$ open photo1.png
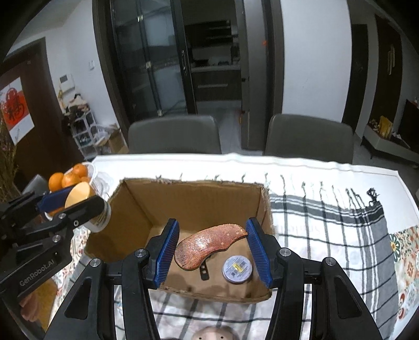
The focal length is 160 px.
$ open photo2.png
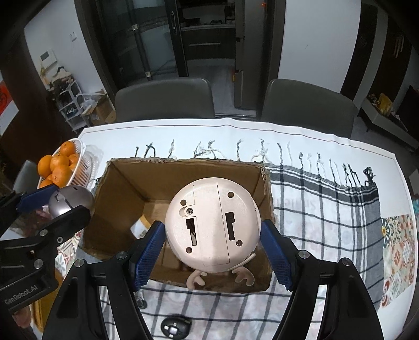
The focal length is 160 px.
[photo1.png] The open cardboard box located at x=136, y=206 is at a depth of 28.5 centimeters.
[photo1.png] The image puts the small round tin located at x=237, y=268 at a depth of 23.9 centimeters.
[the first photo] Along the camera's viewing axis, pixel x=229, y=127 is 222.5 centimeters out.
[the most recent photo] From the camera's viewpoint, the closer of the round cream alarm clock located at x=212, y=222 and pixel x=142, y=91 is the round cream alarm clock located at x=212, y=222.
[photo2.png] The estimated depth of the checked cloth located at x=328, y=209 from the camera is 29.9 centimeters.
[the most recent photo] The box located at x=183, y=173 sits 22.4 centimeters from the camera.
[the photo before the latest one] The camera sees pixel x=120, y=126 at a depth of 144.2 centimeters.
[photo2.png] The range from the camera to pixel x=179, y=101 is 45.7 centimeters.
